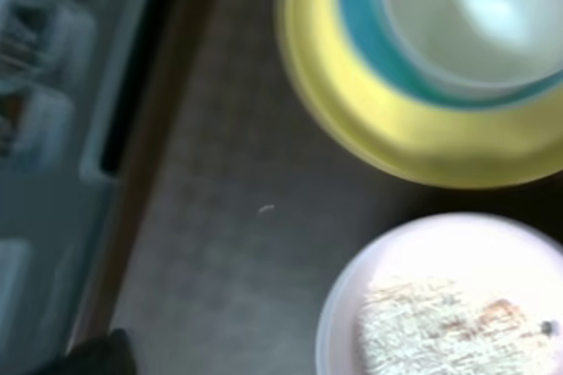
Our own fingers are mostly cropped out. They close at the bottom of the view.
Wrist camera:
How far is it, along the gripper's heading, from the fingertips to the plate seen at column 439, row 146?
15.4 centimetres.
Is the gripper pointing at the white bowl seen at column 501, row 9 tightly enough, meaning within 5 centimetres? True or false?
False.
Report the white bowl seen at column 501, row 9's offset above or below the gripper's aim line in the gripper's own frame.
Up: 6.5 centimetres.
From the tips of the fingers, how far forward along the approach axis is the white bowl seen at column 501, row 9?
9.5 centimetres.
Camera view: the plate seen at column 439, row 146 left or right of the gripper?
Right.
